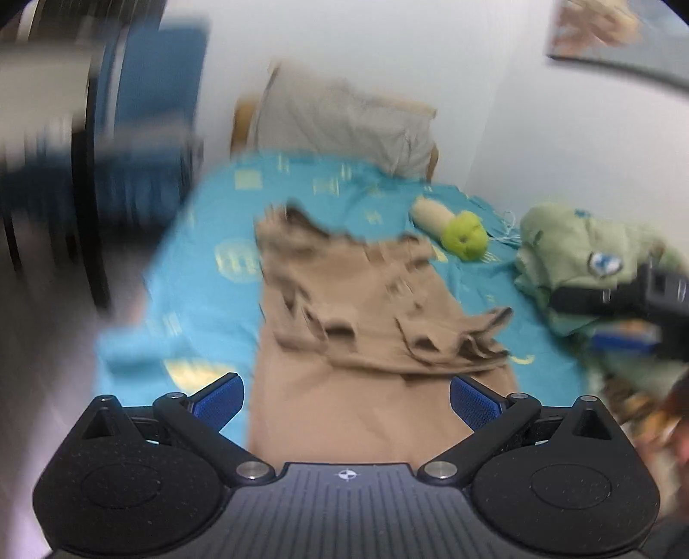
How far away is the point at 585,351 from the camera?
425 mm

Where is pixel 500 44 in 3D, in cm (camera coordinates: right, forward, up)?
(70.8, 100.2, 118.7)

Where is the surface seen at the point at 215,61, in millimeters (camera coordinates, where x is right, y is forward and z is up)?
(-520, 920, 939)

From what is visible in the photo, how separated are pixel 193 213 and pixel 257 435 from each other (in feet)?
1.525

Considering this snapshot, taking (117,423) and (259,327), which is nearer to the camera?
(117,423)

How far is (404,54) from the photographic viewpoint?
3.352ft

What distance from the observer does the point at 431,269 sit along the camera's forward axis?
49.1 cm

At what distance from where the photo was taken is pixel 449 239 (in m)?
0.640

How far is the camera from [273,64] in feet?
2.946

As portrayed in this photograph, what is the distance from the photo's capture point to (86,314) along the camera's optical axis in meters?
0.712

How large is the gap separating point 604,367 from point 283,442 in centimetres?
47.7

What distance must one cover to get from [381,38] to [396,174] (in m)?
0.619

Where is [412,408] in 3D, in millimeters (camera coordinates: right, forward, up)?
(55, 259, -93)

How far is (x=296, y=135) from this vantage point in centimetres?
96.5

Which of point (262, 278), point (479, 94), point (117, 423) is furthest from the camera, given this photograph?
point (479, 94)

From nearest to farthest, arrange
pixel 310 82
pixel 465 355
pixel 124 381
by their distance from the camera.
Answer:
pixel 124 381 → pixel 465 355 → pixel 310 82

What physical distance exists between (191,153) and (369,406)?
3.310ft

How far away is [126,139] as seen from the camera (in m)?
0.739

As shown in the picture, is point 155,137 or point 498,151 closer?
point 155,137

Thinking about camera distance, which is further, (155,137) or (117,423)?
(155,137)

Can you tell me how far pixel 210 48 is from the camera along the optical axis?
87.9 cm

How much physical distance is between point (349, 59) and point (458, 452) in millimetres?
1371

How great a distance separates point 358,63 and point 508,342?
3.899 feet
